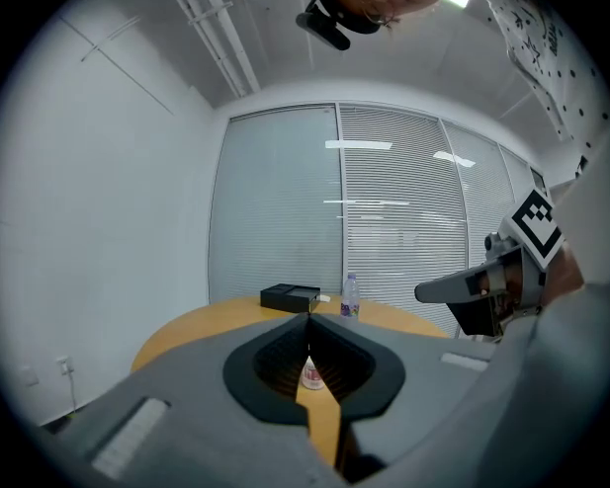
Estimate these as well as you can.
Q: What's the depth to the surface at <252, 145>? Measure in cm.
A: I'd say 116 centimetres.
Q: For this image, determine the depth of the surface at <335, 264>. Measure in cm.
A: The depth is 102 centimetres.
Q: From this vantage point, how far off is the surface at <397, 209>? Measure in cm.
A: Maybe 99 centimetres.
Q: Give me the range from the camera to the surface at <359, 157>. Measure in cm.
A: Its depth is about 104 centimetres.
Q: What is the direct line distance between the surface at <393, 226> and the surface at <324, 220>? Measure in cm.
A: approx 51 centimetres
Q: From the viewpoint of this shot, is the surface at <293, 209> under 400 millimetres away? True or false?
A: false
